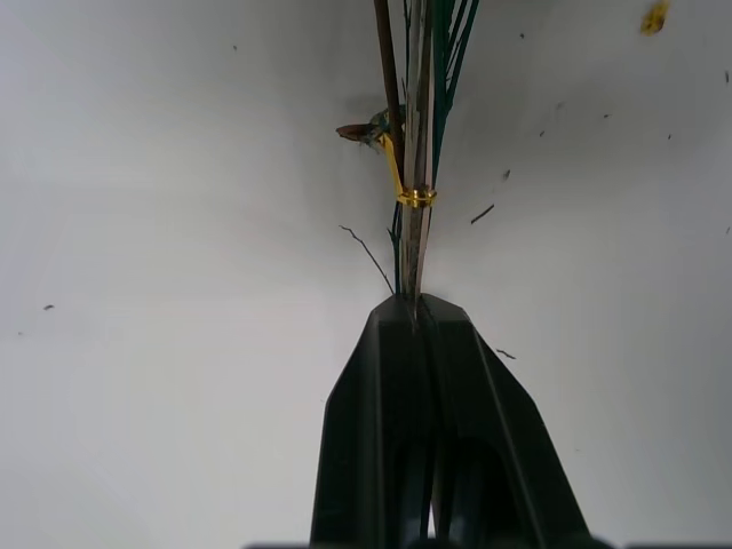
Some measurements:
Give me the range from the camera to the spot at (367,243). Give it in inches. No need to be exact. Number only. 5
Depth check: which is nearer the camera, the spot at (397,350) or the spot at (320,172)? spot at (397,350)
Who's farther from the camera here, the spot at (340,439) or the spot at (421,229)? spot at (421,229)
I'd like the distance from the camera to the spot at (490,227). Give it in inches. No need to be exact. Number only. 5
